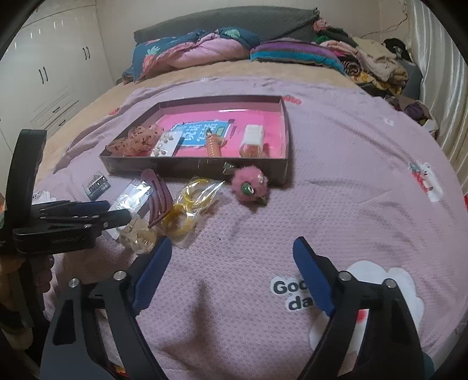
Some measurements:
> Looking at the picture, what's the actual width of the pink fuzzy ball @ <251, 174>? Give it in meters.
0.039 meters.
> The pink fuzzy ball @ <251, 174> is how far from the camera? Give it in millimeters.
184 millimeters.
